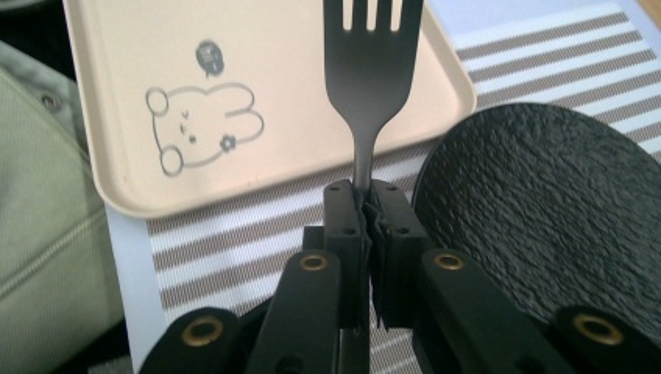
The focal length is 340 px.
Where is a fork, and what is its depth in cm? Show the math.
Position in the image: (368, 55)
Edges: (329, 98), (407, 98)
Size in the image = 407 − 329 = 78 px
True size ≈ 2.4 cm
Depth = focal length × true size / size in the image = 340 × 2.4 / 78 = 10.5 cm
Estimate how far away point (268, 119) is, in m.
0.24
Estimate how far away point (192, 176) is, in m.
0.22
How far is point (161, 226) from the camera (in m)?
0.21
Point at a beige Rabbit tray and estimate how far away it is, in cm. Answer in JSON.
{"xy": [214, 123], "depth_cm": 23.4}
